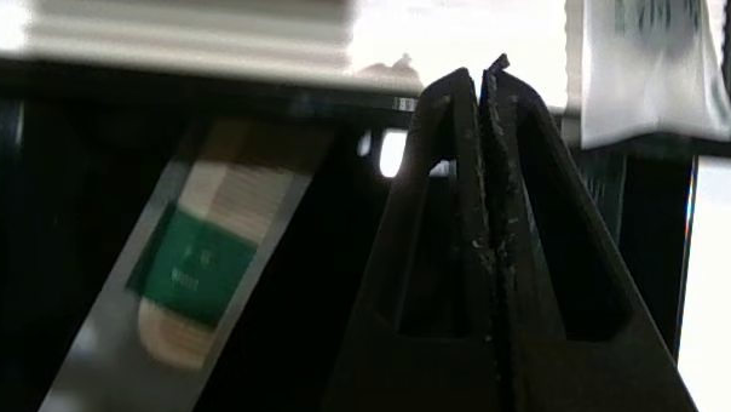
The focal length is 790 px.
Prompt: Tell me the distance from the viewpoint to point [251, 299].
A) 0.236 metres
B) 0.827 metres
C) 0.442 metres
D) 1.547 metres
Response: A)

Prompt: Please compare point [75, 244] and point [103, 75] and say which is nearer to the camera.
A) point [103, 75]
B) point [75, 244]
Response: A)

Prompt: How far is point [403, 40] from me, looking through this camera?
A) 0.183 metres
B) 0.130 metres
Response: A)

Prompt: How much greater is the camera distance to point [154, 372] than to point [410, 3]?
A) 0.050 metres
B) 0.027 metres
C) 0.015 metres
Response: A)

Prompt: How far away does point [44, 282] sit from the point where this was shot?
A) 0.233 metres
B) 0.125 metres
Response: A)

